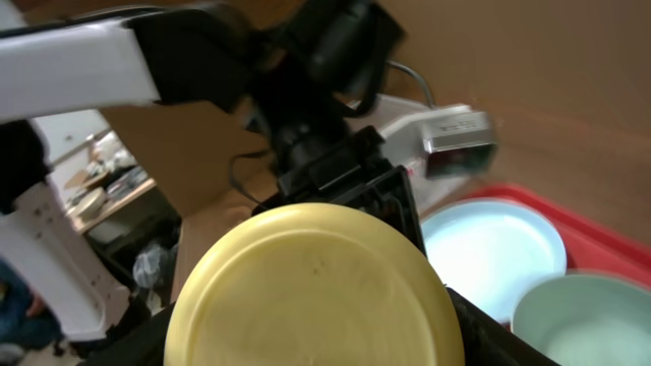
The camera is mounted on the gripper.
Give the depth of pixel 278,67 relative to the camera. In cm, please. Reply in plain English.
I'd say 22.7 cm.
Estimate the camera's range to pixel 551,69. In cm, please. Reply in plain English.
It's about 51.3 cm away.
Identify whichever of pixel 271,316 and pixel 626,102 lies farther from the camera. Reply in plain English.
Pixel 626,102 is the more distant one.
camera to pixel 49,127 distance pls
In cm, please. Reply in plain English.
Approximately 210.1 cm.
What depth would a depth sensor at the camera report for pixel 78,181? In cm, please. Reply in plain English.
That's 206.5 cm.
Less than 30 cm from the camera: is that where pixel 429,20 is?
No.
